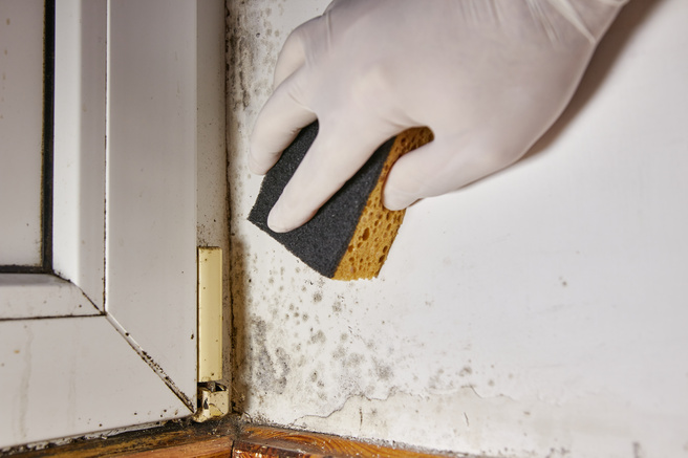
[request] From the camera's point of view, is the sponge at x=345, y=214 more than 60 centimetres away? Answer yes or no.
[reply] No
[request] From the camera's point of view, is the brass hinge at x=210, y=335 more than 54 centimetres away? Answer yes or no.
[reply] No
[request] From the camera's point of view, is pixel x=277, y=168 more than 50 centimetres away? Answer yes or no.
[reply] No
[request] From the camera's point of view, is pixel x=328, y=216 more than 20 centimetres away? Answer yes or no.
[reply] Yes
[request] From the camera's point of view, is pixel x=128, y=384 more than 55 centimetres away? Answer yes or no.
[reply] No
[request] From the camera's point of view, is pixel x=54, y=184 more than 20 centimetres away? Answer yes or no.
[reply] Yes
